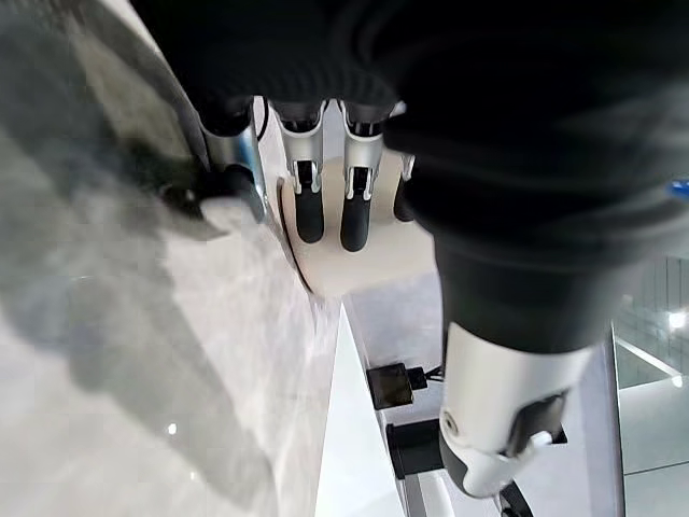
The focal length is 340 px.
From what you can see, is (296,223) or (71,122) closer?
(71,122)

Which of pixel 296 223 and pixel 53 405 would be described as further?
pixel 296 223

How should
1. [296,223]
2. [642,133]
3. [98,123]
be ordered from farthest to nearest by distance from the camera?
[296,223], [98,123], [642,133]

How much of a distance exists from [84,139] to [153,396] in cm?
5.1

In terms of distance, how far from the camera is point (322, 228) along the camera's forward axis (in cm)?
18.3

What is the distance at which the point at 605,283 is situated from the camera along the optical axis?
0.190 ft

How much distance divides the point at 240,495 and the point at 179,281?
2.23 inches

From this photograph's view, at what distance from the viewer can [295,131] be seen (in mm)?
140

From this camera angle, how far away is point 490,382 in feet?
0.251

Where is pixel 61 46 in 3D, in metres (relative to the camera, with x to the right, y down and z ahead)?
(-0.050, -0.040, 0.057)

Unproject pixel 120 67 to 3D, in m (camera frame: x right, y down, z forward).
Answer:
(-0.049, -0.045, 0.072)

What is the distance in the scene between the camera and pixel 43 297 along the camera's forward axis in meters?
0.048

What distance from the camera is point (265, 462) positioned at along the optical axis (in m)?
0.103

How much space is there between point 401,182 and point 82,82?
12.8cm

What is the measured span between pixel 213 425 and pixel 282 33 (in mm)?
85

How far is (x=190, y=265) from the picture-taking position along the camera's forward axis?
89 mm

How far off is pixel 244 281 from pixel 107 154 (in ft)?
0.180

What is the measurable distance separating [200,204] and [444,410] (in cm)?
9.1

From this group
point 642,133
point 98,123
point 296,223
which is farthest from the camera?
point 296,223

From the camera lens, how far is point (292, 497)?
116 mm

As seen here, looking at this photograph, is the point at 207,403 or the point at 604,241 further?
the point at 207,403

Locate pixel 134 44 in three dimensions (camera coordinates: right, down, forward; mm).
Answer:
(-50, -53, 77)

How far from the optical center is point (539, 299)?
6.1 centimetres
